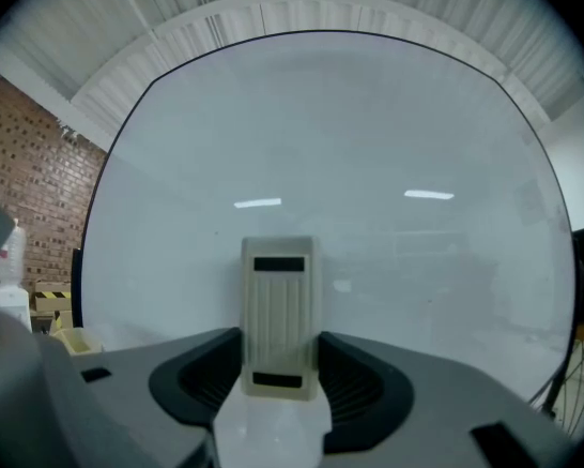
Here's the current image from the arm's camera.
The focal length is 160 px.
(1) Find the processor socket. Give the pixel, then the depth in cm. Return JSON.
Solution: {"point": null, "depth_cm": null}
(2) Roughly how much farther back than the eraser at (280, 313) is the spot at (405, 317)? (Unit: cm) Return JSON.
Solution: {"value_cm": 3.7}
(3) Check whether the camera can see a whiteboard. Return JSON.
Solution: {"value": true}
